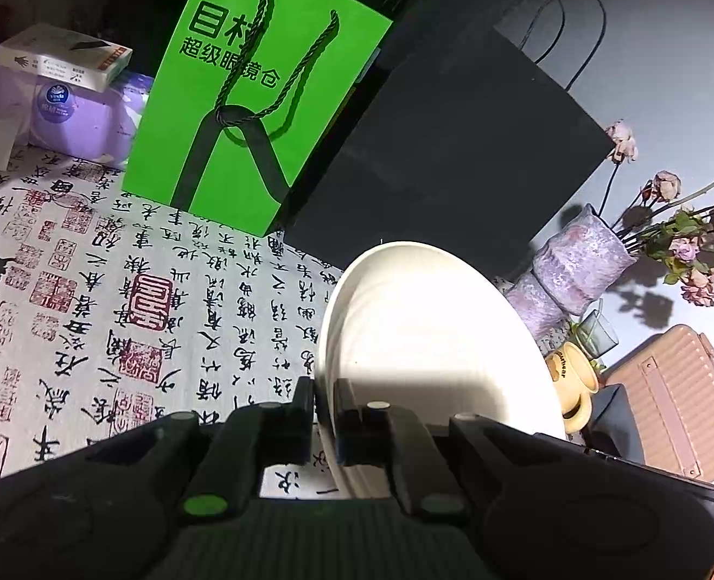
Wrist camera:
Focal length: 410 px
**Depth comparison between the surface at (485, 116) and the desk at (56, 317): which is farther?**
the surface at (485, 116)

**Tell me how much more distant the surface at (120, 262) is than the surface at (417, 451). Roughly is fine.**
24 centimeters

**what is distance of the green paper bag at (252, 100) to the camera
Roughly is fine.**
35 centimeters

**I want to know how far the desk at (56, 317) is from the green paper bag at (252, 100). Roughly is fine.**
26 centimeters

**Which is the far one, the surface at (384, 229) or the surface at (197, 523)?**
the surface at (384, 229)

